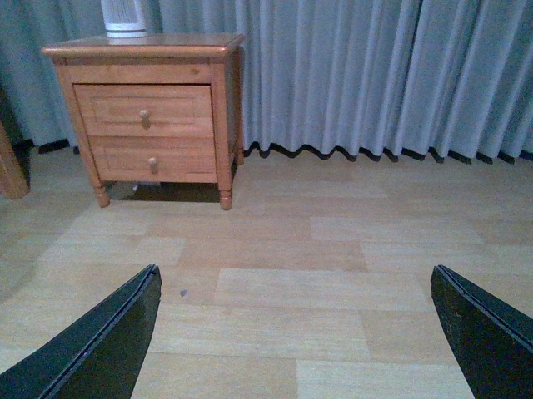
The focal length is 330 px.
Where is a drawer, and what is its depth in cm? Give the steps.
Position in the image: (115, 110)
Edge pixels: (80, 109), (211, 111)
Span in pixels = √((211 − 80)² + (111 − 109)²) = 131 px
Physical span ≈ 36.6 cm
Depth = focal length × physical span / span in pixels = 330 × 36.6 / 131 = 92.2 cm
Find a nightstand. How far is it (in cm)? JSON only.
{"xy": [152, 100], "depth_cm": 88.9}
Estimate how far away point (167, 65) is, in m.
0.843
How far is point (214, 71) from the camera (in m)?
0.847
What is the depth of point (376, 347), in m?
0.667
